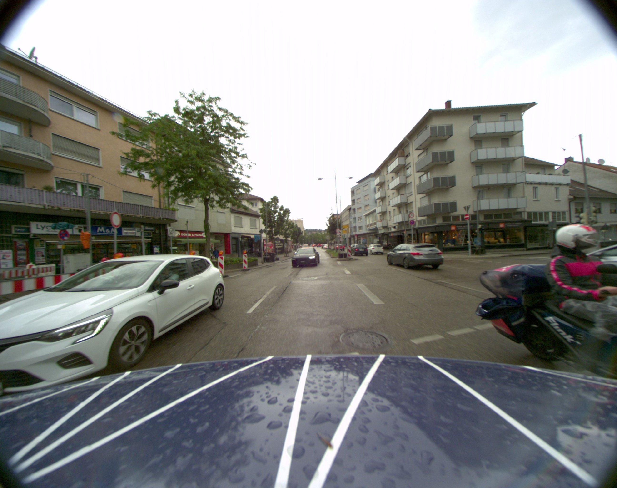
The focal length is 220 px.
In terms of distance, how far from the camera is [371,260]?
822 inches

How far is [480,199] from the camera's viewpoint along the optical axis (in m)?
21.4

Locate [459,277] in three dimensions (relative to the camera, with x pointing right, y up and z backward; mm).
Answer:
(2491, -508, -3604)

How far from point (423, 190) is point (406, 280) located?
801 inches

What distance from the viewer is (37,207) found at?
12.8 meters

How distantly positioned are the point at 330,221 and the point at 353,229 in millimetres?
37370

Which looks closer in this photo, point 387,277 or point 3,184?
point 387,277

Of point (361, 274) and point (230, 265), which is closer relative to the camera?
point (361, 274)

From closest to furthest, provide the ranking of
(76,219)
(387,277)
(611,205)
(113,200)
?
(387,277) < (76,219) < (113,200) < (611,205)

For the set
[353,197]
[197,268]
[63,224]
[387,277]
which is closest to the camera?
[197,268]

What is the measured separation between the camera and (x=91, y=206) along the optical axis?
14176 millimetres

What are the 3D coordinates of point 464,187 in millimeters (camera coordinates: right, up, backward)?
(17606, 6676, -24643)

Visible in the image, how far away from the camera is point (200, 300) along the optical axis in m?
4.63

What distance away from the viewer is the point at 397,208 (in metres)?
36.2

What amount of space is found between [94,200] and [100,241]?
2.76 metres

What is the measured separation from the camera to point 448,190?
2470cm

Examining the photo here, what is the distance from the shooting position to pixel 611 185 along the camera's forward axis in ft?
103

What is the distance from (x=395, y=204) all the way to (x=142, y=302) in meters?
35.6

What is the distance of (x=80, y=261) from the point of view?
12.6 meters

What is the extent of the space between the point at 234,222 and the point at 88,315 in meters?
29.1

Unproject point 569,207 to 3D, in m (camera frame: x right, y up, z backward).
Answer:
(32.49, 4.85, -27.06)

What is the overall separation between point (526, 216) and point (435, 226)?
1086 cm

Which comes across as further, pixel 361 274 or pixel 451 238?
pixel 451 238
